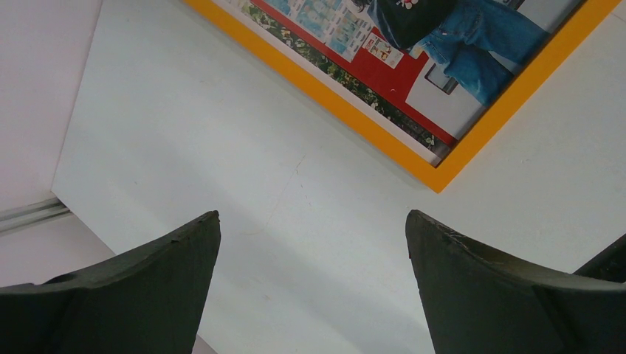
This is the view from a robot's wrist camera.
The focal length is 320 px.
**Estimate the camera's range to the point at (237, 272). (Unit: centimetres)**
49 cm

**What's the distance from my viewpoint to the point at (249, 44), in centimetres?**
39 cm

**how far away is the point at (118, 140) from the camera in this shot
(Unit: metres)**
0.52 m

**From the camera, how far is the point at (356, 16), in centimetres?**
34 cm

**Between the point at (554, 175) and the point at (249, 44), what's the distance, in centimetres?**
37 cm

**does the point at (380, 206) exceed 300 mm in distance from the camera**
yes

